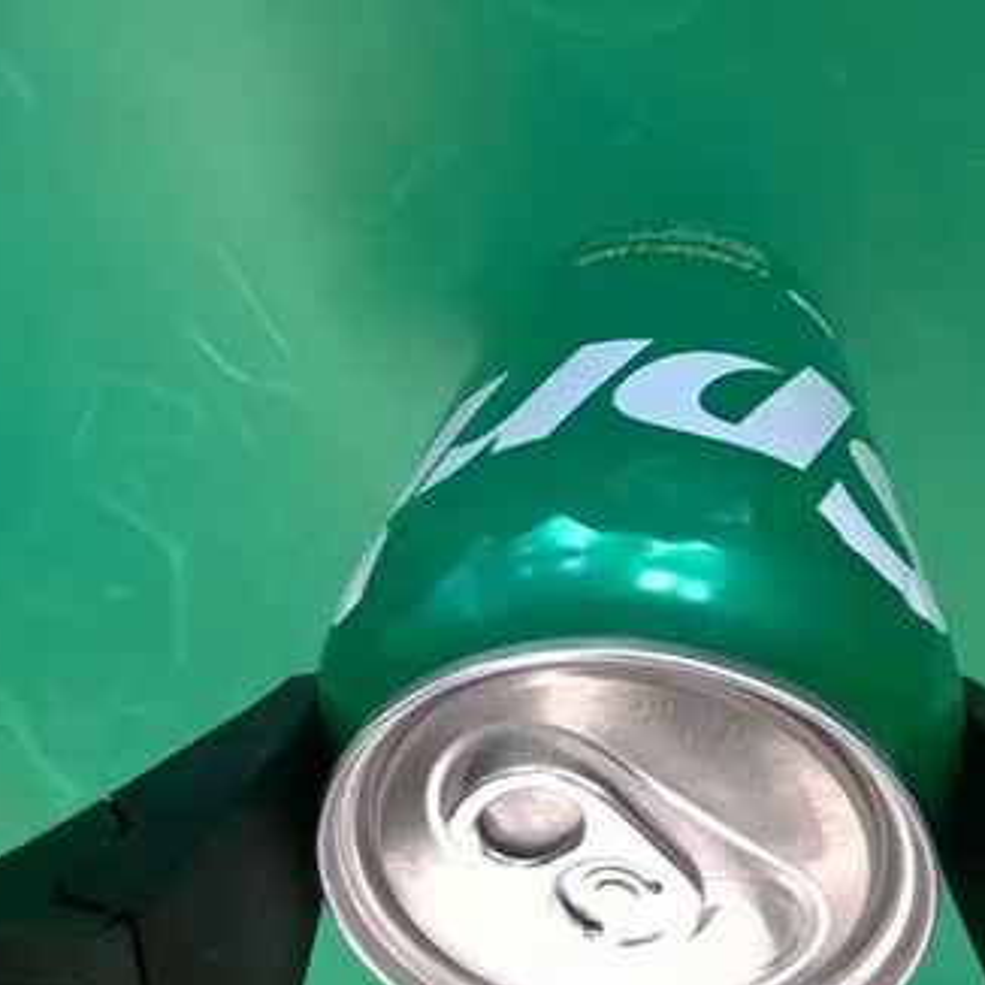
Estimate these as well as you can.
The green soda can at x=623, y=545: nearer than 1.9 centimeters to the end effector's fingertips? No
